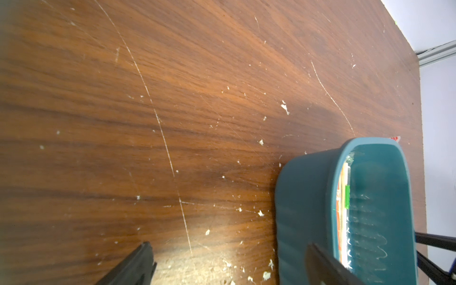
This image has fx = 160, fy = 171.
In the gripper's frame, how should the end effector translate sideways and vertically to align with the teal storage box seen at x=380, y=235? right 193 millimetres; down 90 millimetres
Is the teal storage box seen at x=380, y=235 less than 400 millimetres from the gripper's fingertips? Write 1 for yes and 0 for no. 1
